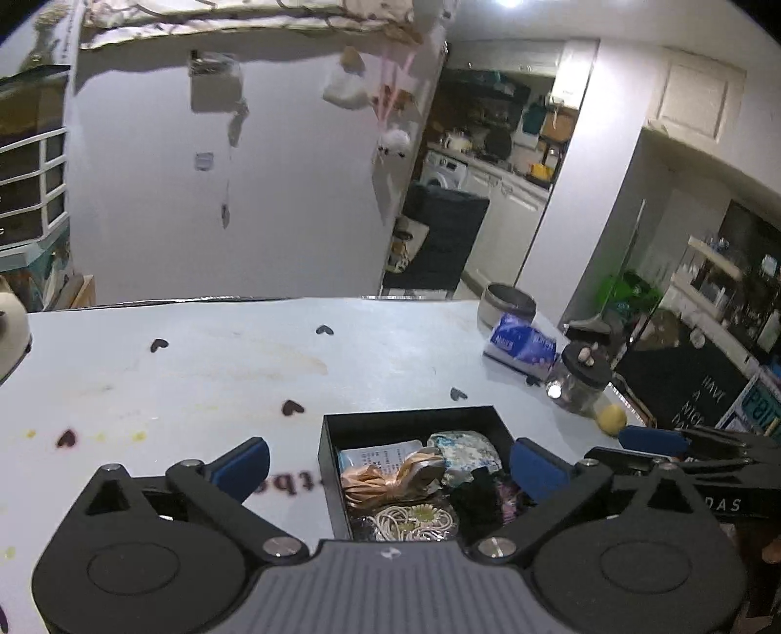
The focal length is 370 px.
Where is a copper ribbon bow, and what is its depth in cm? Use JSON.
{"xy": [367, 487], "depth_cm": 30.5}
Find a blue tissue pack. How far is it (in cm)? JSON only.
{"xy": [516, 344], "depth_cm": 58.1}
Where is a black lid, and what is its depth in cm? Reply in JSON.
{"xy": [598, 375], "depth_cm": 51.2}
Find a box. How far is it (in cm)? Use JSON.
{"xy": [375, 427], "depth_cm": 37.2}
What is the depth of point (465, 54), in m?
2.27
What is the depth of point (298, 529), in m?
0.31
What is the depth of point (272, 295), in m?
1.24
